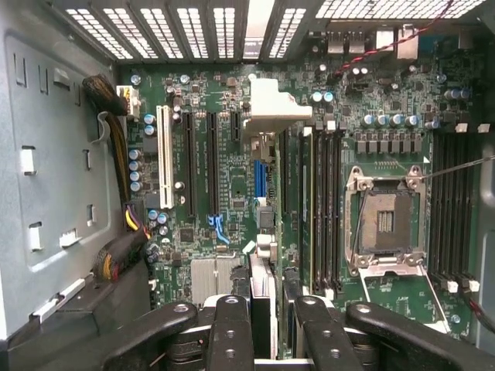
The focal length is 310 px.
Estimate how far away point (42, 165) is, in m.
0.159
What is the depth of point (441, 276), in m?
0.279
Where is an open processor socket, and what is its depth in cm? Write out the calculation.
Position in the image: (384, 220)
Endpoints: (385, 177), (385, 272)
Apparent size = 272 - 177 = 95 px
Real size ≈ 8.7 cm
Depth = focal length * real size / apparent size = 310 * 8.7 / 95 = 28.4 cm
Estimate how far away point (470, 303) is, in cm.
27.1
